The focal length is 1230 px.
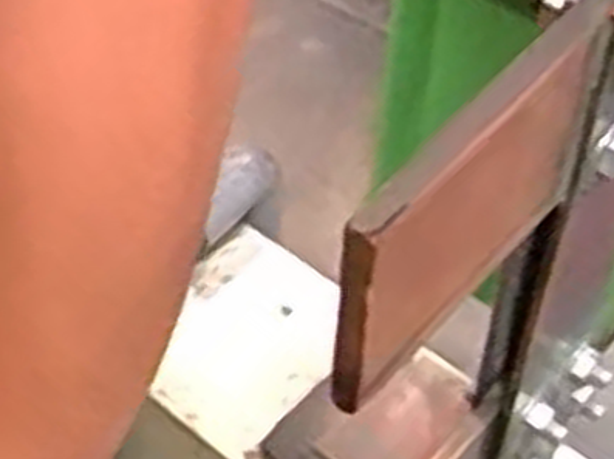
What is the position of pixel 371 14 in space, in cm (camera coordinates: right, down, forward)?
(7.6, -25.4, 145.8)

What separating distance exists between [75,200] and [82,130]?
1.5 cm

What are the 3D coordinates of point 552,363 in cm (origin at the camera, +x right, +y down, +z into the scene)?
(8.8, 4.8, 44.7)

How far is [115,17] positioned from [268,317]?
361 millimetres

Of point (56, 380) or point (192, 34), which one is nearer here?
point (192, 34)

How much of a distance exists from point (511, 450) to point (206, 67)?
9.45 inches

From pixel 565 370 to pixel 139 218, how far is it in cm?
23.5

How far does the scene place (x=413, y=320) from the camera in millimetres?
280

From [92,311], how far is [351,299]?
0.054 metres

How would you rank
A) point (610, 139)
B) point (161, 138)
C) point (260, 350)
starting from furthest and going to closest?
1. point (260, 350)
2. point (610, 139)
3. point (161, 138)

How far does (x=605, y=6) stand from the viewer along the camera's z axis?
0.289 meters

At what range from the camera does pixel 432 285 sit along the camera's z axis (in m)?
0.275

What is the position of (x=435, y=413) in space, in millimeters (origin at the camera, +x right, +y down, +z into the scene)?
(53, 76, 517)

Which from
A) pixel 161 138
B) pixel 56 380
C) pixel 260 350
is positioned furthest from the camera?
pixel 260 350

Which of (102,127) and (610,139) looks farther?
(610,139)

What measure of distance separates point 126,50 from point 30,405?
3.67 inches

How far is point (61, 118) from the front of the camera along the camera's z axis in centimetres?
22.1

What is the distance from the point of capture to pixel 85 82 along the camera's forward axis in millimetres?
219

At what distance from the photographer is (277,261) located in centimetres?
58.8

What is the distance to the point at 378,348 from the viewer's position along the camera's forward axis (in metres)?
0.270

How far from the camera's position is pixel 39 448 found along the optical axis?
283 mm

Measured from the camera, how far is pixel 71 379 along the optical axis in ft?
0.882

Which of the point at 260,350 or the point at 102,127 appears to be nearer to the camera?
the point at 102,127
